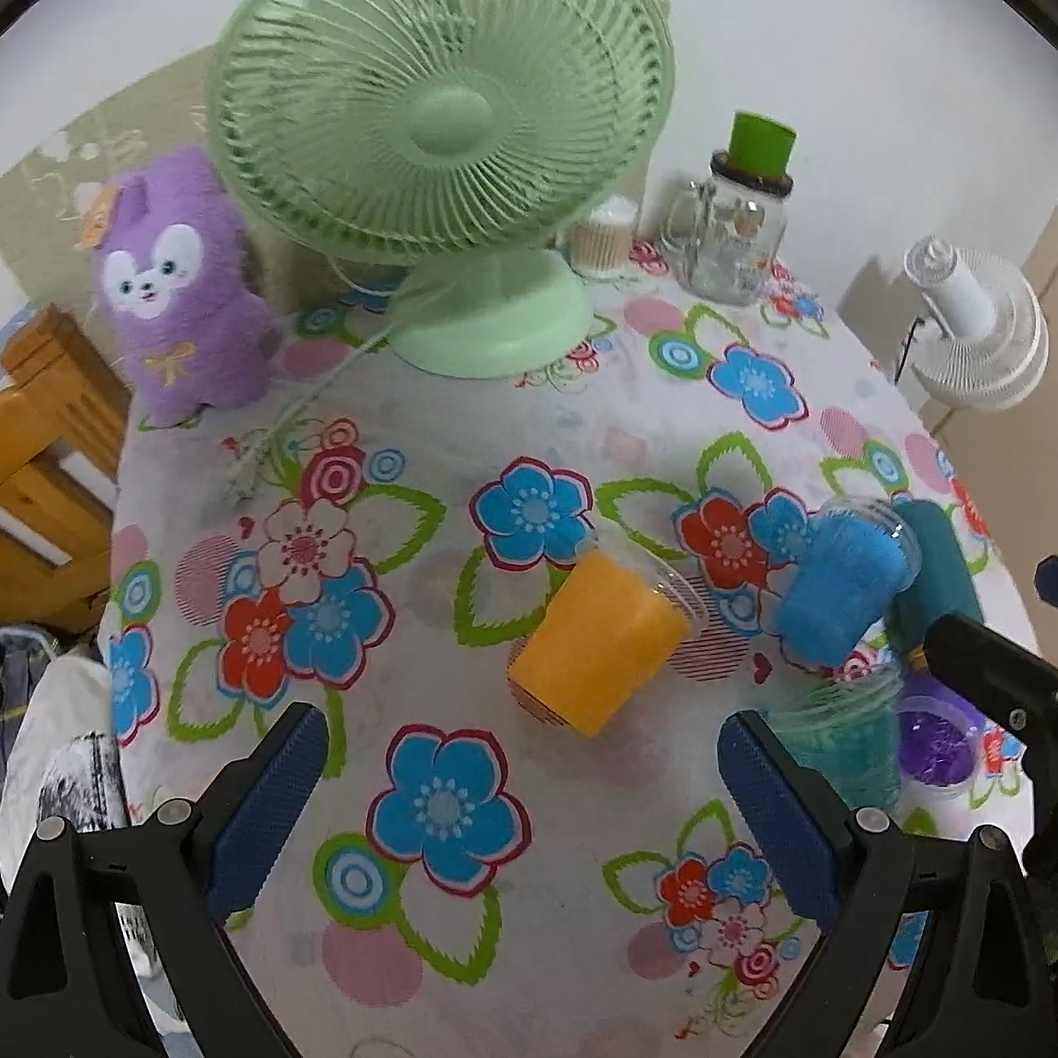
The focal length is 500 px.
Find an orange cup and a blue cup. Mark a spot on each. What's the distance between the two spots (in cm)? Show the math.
Orange cup: at (601, 644), depth ≈ 21.9 cm
Blue cup: at (837, 591), depth ≈ 23.0 cm
Gap in the image plane ≈ 13.6 cm
Depth gap = 23.0 − 21.9 = 1.1 cm
Straight-line distance = √(gap in the image plane² + depth gap²) = √(13.6² + 1.1²) = 13.6 cm
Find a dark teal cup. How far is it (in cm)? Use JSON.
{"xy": [931, 570], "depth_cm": 23.8}
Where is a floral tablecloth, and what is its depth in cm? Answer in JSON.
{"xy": [435, 522], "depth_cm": 30.8}
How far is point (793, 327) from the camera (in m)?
0.390
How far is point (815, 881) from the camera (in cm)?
6.2
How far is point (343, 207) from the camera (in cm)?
18.1
